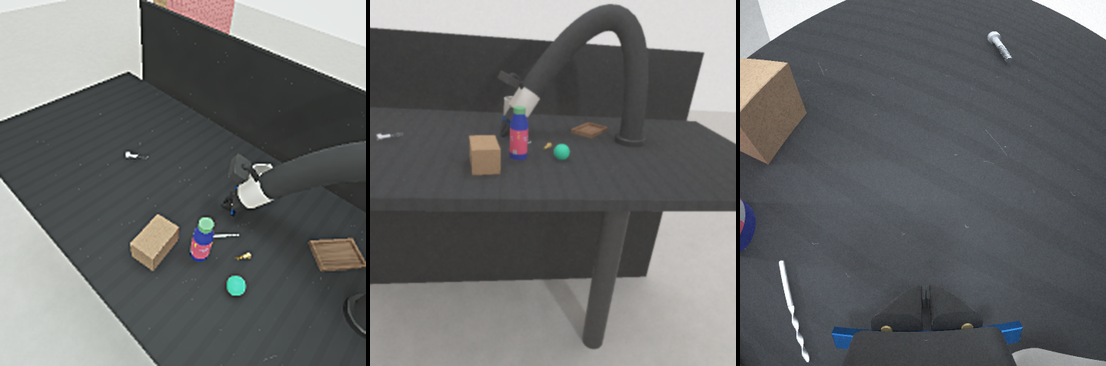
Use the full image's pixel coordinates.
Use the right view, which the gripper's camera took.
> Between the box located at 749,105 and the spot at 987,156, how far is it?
Close to 187 mm.
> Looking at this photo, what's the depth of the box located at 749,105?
The box located at 749,105 sits about 127 mm away.
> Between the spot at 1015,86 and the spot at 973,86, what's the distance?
Estimated: 54 mm.
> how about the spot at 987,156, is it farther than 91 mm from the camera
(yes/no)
yes
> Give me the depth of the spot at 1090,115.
The depth is 239 mm.
